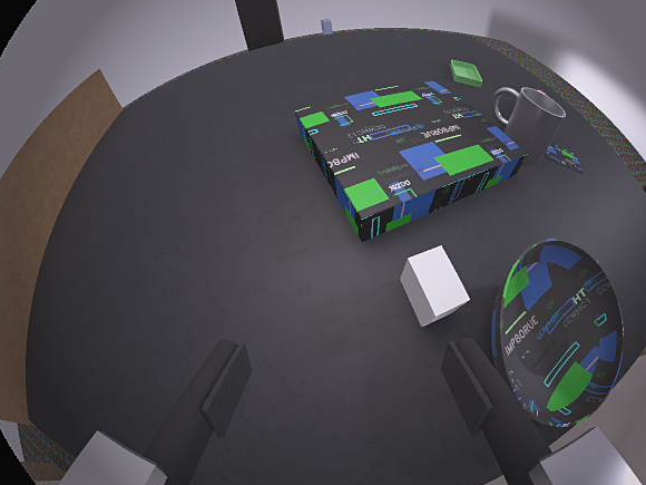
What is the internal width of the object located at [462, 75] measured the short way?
Roughly 5 cm.
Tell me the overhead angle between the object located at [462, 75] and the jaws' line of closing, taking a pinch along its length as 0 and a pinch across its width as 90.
Roughly 76°.
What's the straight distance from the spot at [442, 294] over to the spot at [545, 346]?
Roughly 13 cm.
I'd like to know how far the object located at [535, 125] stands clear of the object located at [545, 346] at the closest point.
Roughly 16 cm.
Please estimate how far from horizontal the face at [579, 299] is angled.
Roughly 35°.
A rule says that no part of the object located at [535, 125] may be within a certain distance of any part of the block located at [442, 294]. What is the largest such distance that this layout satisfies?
Roughly 22 cm.
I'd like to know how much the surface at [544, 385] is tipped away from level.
Roughly 24°.
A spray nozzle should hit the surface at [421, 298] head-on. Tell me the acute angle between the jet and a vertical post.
Roughly 89°.
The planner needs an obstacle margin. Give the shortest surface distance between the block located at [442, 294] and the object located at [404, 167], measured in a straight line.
Roughly 5 cm.
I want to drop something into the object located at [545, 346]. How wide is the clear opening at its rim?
Roughly 15 cm.
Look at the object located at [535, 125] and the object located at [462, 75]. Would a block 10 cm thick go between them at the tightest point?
Yes.
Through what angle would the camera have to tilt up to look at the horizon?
Roughly 60°.
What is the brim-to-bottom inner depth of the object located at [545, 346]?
Roughly 4 cm.
